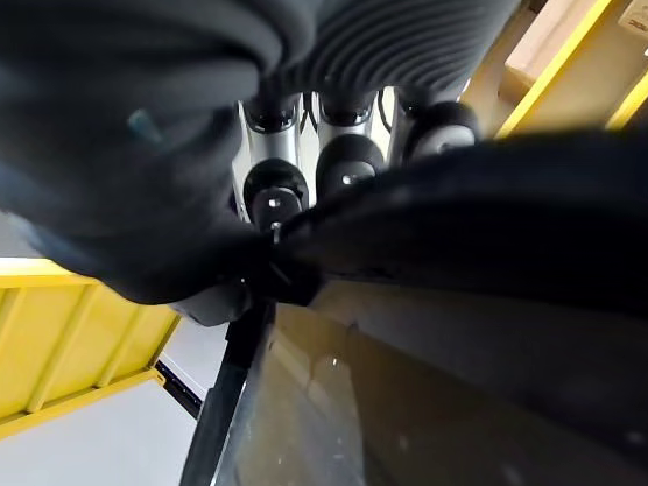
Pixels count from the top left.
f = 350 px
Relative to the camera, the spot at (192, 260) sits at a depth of 8 cm.
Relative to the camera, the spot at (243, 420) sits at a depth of 8 cm.
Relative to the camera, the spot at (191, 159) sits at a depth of 6 cm.
